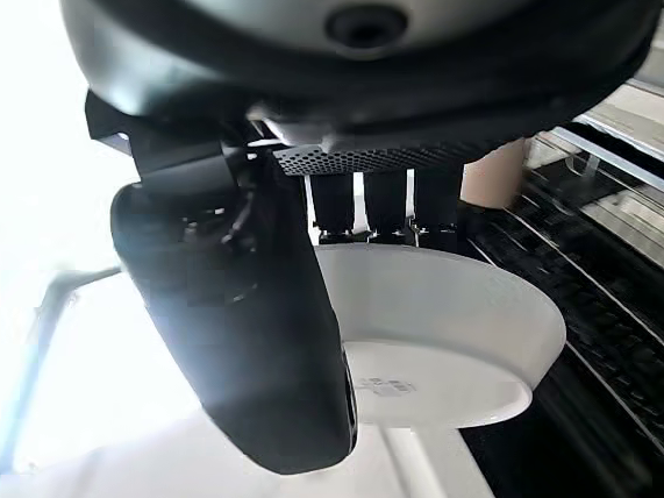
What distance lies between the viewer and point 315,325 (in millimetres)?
66

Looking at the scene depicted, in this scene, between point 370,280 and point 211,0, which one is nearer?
point 211,0

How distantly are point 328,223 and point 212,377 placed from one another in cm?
10.0

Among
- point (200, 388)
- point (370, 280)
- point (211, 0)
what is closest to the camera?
point (211, 0)

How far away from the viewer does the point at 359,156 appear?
100 mm

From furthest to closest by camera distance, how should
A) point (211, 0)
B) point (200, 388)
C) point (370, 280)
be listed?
point (370, 280), point (200, 388), point (211, 0)

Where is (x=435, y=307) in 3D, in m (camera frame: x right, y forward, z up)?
(0.037, 0.124, -0.021)

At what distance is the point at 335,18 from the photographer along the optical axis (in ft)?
0.132

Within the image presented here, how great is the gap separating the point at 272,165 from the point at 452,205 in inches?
4.11

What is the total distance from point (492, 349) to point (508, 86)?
0.344ft

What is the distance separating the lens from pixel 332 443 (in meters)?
0.078

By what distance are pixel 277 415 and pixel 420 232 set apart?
104 millimetres

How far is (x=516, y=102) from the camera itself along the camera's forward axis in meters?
0.048

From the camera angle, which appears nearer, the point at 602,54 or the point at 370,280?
the point at 602,54

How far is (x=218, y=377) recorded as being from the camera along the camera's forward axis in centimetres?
6.3

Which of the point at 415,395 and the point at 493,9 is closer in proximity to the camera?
the point at 493,9

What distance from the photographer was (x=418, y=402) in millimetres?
168

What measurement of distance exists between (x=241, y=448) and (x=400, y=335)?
67 mm

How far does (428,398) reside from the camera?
6.45 inches

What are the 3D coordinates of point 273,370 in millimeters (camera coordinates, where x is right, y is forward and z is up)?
(-11, 64, -23)

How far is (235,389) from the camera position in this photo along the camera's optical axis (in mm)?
65

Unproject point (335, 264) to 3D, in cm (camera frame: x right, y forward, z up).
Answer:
(0.1, 12.7, -0.6)

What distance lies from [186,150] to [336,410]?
2.34 inches
